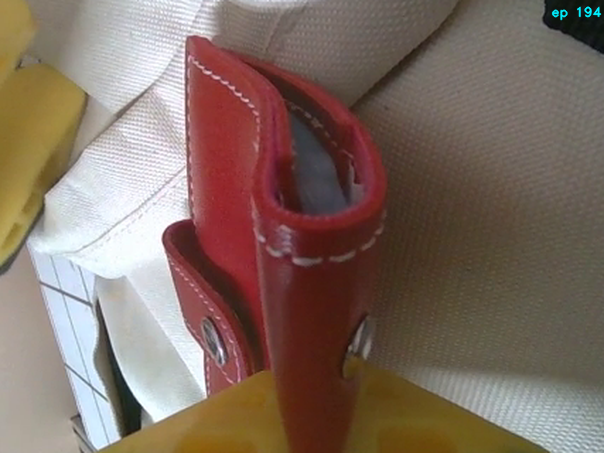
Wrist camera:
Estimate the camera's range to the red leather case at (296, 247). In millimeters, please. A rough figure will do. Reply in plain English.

The camera is 53 millimetres from the red leather case at (296, 247).

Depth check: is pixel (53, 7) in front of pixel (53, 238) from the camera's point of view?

Yep

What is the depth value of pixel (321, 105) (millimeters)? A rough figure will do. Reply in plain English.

Around 75 millimetres.

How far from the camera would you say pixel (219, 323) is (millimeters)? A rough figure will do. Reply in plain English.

Its depth is about 113 millimetres.

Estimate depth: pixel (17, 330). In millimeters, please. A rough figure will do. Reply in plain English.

Maybe 680 millimetres.

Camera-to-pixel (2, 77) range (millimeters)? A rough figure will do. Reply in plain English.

It's 112 millimetres away.

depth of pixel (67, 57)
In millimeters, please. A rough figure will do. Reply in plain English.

Estimated at 151 millimetres.

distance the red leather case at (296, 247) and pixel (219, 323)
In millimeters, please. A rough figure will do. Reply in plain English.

~65 millimetres

